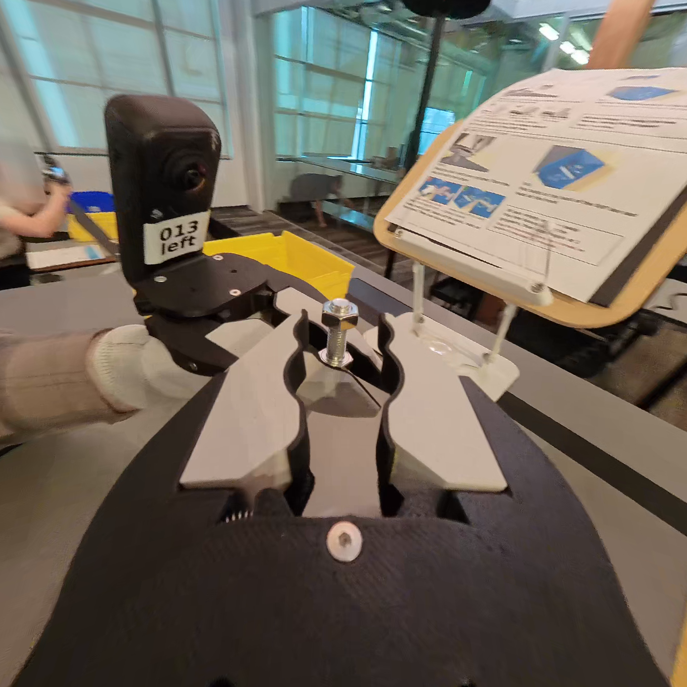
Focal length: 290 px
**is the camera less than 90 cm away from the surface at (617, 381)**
no

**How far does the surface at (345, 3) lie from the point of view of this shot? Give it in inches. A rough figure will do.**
148

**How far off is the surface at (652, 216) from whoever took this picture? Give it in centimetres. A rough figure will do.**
29

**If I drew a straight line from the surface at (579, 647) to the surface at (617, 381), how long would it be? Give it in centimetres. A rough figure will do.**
311

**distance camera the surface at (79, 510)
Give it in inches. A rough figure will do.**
10

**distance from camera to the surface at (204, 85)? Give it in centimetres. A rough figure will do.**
412

